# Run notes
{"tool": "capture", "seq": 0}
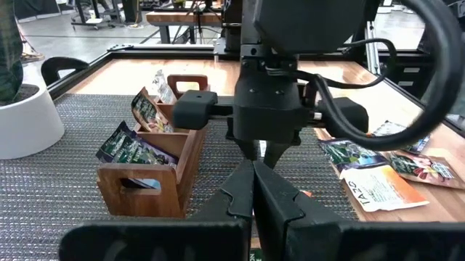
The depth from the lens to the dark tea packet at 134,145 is 256 mm.
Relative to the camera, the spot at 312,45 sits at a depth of 144 mm.
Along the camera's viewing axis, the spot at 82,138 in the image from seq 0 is 355 mm out.
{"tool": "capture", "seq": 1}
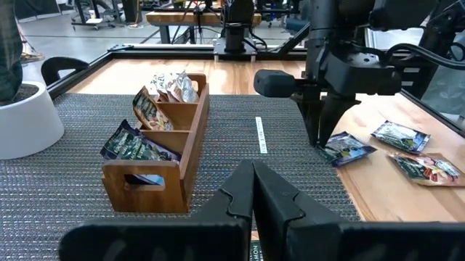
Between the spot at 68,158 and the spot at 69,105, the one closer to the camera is the spot at 68,158.
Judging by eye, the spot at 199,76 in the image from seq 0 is 401 mm from the camera.
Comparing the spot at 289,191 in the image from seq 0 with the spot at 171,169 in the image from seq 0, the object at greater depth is the spot at 171,169 in the image from seq 0.
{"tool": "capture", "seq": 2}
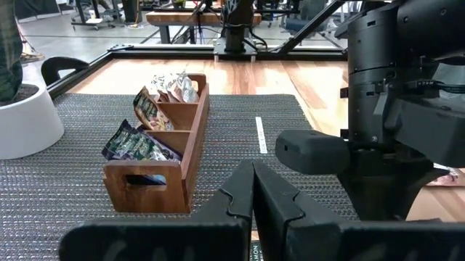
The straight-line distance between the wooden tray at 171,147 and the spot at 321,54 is 588 mm.
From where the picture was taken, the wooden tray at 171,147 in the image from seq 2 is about 309 mm away.
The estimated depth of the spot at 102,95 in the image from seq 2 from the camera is 489 mm.
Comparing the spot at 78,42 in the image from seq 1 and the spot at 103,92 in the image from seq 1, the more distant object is the spot at 78,42 in the image from seq 1.
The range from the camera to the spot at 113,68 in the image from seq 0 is 625 mm.
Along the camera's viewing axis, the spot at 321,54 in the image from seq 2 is 709 mm out.
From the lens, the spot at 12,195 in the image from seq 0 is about 262 mm away.
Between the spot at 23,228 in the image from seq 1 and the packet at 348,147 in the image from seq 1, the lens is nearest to the spot at 23,228 in the image from seq 1.
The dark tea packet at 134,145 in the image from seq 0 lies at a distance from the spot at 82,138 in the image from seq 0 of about 159 mm.
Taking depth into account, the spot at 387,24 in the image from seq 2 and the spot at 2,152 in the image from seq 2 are 460 mm apart.
